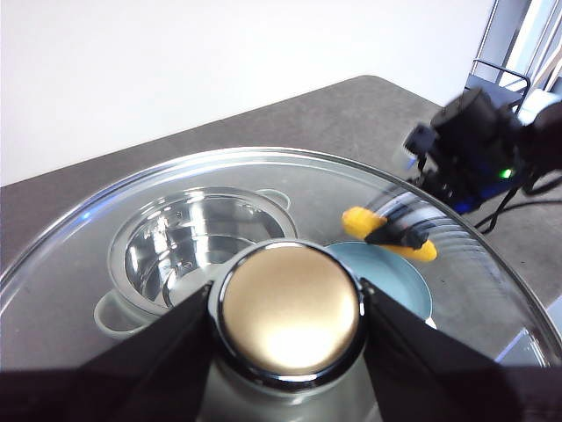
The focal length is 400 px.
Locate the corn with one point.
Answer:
[359,221]

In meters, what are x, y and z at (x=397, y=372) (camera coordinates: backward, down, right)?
(-0.099, 0.040, 0.027)

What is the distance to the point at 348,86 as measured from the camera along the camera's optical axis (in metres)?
1.201

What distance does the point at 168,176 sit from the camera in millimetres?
216

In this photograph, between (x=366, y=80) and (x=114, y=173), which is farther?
(x=366, y=80)

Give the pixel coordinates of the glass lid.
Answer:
[133, 221]

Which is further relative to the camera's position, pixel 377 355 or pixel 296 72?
pixel 296 72

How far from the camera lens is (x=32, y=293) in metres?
0.183

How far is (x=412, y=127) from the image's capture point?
102.9 cm

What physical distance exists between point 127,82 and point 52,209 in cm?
29.8

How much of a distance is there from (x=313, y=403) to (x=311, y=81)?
1.127 m

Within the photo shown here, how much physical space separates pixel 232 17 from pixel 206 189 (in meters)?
0.799

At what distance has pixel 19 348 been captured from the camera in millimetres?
178

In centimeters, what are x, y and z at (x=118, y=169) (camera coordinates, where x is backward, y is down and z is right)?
(-84.1, -8.9, -35.6)

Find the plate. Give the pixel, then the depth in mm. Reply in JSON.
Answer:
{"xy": [399, 277], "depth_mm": 642}

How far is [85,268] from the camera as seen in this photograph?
19.3cm

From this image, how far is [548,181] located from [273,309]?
54.8 cm

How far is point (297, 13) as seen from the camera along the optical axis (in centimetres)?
99.3

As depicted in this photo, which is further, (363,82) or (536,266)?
(363,82)

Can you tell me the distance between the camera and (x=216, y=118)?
1.019 metres
